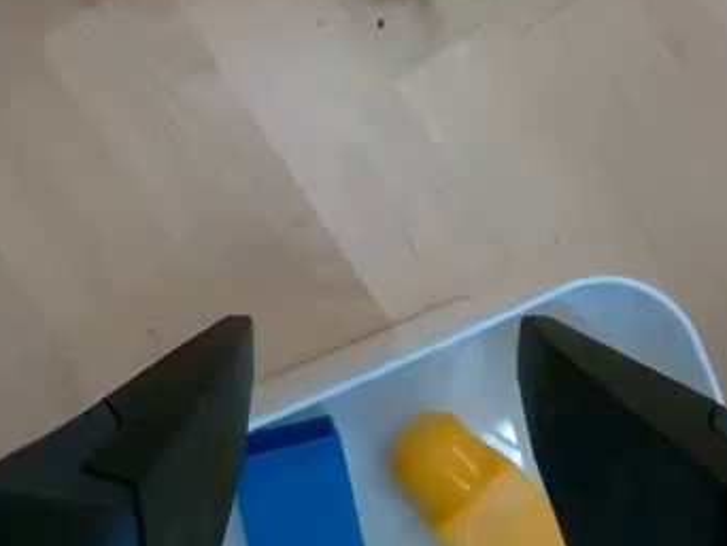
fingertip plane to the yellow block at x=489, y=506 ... 6.9 centimeters
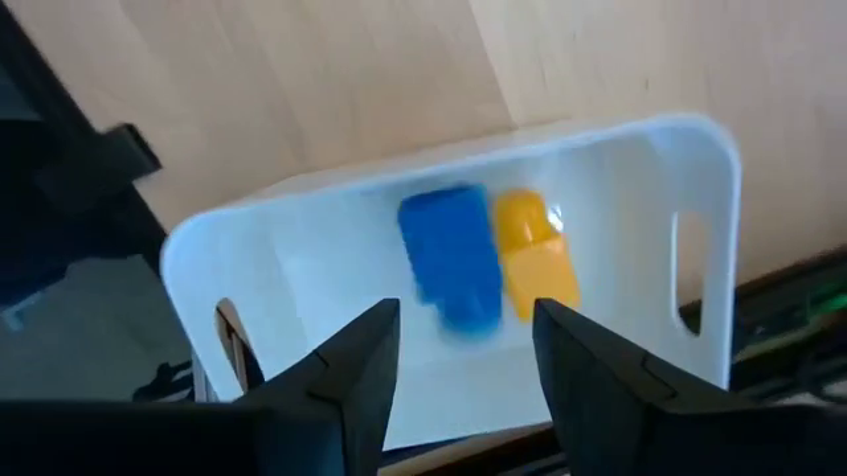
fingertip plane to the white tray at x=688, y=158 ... 6.0 centimeters
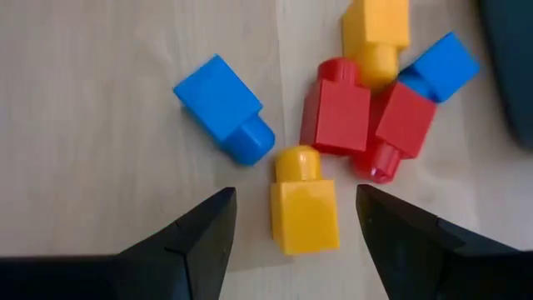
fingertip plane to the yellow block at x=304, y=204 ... 2.8 centimeters
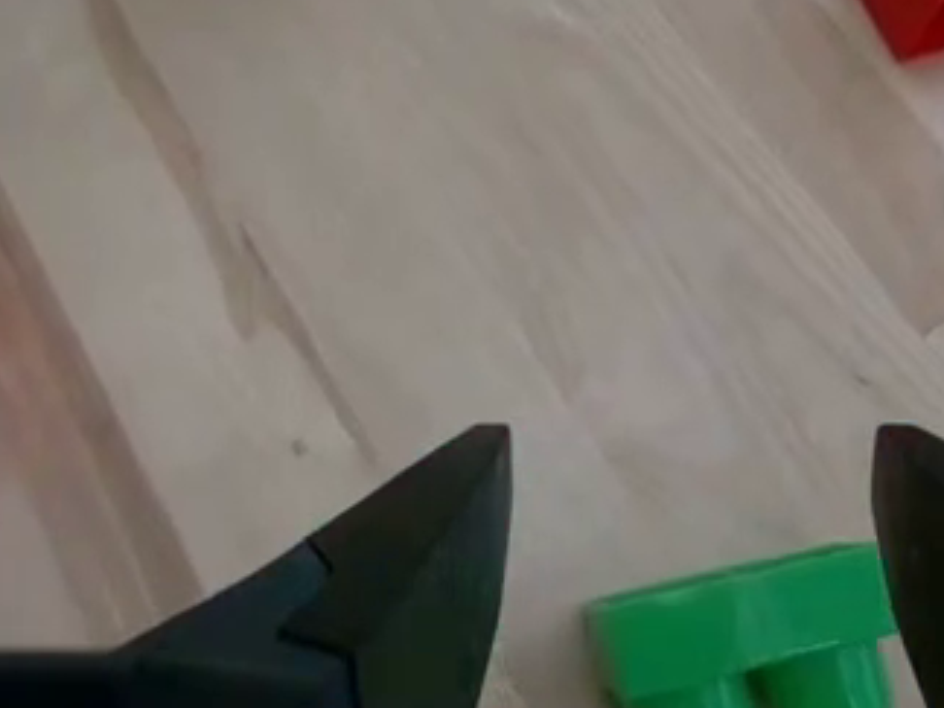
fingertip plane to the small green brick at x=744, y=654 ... 5.8 centimeters
